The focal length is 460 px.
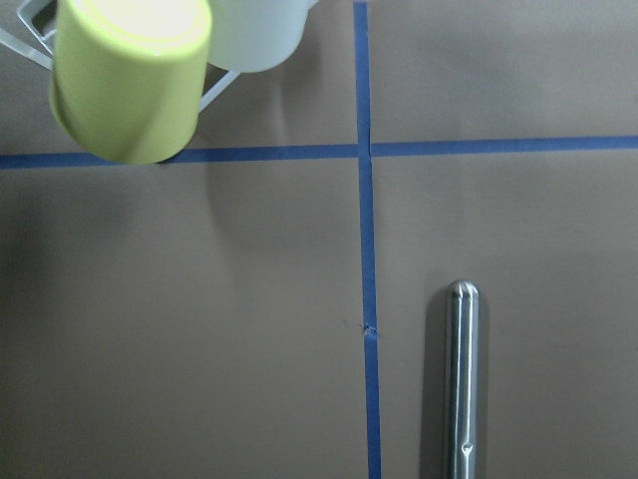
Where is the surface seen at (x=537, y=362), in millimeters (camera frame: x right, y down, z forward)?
(165, 91, 351)

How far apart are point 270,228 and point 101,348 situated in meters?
0.152

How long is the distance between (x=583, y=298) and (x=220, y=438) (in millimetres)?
292

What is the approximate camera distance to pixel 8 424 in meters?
0.340

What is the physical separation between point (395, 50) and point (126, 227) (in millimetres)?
233

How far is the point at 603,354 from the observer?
0.352 metres

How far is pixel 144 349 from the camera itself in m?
0.341

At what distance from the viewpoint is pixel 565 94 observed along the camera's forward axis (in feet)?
1.121

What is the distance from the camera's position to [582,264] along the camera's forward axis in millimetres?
348

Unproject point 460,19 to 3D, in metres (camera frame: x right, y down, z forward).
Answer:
(0.102, -0.162, 0.336)

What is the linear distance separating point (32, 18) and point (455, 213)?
33.1 centimetres

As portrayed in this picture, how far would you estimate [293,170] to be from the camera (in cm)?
33.8

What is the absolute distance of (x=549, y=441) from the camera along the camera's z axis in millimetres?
355

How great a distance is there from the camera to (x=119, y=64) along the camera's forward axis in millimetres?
183

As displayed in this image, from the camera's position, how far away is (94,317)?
0.338 m

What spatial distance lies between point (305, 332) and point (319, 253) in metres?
0.059

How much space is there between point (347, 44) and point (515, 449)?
329mm

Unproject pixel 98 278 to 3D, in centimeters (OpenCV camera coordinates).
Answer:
(-16.1, 2.7, 33.7)
